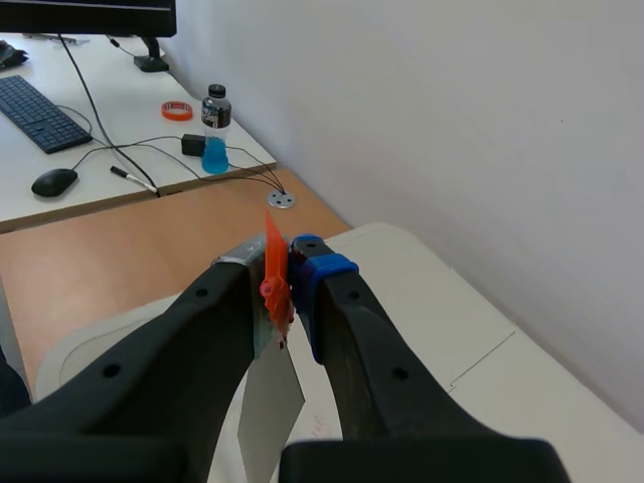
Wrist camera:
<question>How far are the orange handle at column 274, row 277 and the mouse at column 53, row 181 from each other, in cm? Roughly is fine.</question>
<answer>~95 cm</answer>
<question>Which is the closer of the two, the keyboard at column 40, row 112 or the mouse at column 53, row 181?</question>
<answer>the mouse</answer>
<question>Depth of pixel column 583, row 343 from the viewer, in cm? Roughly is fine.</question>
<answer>~62 cm</answer>
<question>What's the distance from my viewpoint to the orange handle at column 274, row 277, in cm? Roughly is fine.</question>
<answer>~11 cm</answer>
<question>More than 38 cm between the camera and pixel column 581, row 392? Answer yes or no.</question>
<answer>yes</answer>
